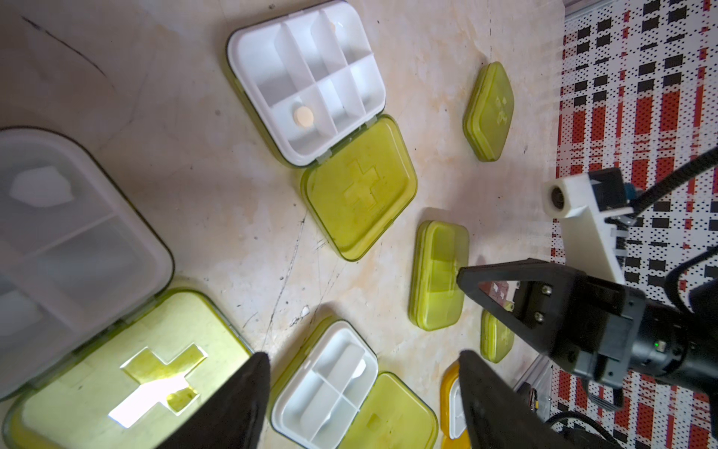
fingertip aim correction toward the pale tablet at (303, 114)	left: 3.3 centimeters, up: 7.4 centimeters
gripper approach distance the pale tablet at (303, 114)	9.1 centimeters
